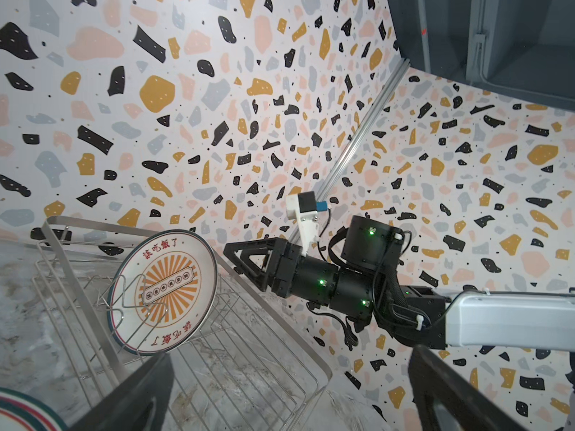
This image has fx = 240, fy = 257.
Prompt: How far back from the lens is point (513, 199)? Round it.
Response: 68 cm

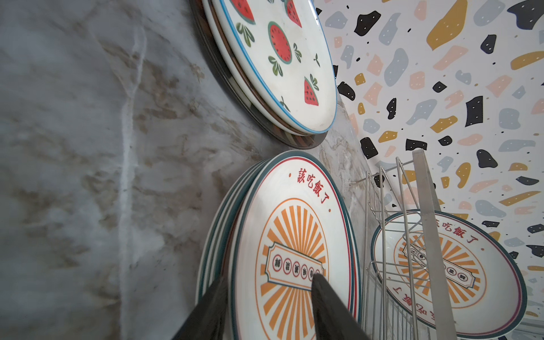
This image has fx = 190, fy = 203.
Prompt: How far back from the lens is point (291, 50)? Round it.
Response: 22 cm

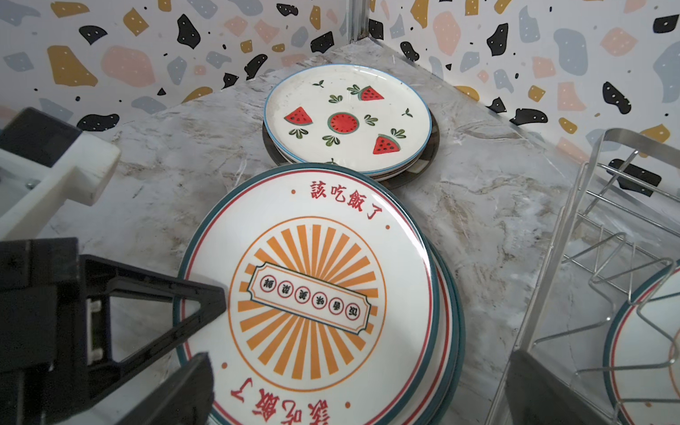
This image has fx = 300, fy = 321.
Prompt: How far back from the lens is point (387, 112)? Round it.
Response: 39 cm

